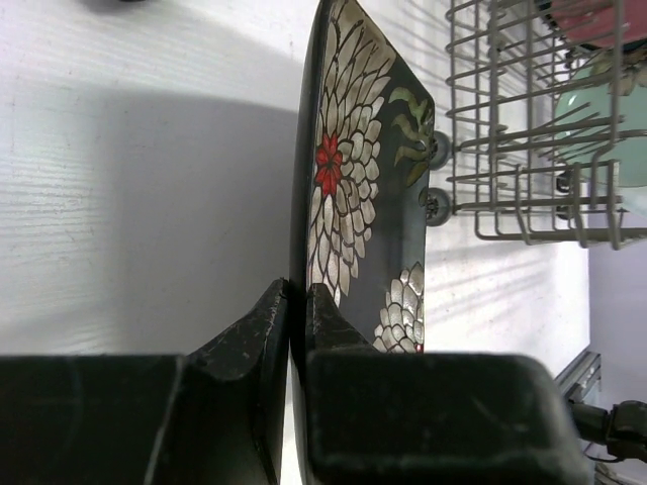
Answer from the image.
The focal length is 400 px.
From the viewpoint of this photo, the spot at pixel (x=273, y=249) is 26.2 cm away.
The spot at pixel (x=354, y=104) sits 18.2 cm from the camera.
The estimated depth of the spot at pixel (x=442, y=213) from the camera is 35.6 cm.
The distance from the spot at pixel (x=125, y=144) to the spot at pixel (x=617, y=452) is 84.3 cm.
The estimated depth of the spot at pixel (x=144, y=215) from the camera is 20.3 cm.
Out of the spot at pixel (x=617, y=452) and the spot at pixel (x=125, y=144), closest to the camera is the spot at pixel (x=125, y=144).
